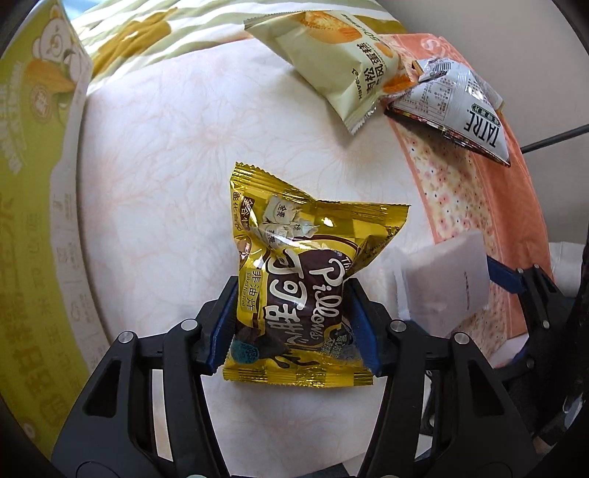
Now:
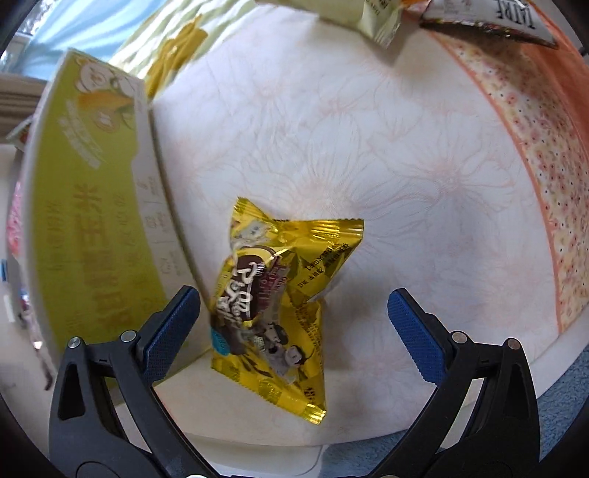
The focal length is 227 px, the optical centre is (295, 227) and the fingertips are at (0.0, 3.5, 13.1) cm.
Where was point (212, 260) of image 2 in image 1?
[121, 307]
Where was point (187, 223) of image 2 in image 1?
[96, 261]
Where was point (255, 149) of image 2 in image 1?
[184, 201]
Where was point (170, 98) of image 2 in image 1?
[109, 97]
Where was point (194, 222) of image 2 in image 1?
[104, 261]
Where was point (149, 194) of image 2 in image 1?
[63, 218]
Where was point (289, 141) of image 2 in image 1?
[221, 204]
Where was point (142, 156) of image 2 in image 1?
[63, 165]
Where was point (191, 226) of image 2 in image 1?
[101, 265]
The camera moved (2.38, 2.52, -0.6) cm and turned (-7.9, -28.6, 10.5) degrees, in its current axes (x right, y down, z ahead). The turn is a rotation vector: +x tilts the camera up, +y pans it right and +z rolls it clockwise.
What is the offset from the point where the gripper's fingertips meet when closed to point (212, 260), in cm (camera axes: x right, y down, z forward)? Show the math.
Same point in image 1: (121, 307)
Lens distortion: too large to triangulate
Depth by eye ≈ 15.5 cm
Right of the camera ≈ -6.0 cm
Down from the camera ≈ 2.4 cm
From the fingertips = (right, down, depth) - fingertips = (-6.0, 2.4, 15.5) - (0.0, 3.5, 13.1) = (-6.0, -1.1, 2.4) cm
Between the fingers? no
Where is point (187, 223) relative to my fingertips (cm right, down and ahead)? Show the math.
Same point in image 1: (96, 261)
Lens distortion: too large to triangulate
Depth by eye ≈ 16.3 cm
Right of the camera ≈ -8.5 cm
Down from the camera ≈ -0.3 cm
From the fingertips = (right, down, depth) - fingertips = (-8.5, -0.3, 16.3) - (0.0, 3.5, 13.1) = (-8.5, -3.8, 3.2) cm
Between the fingers? no
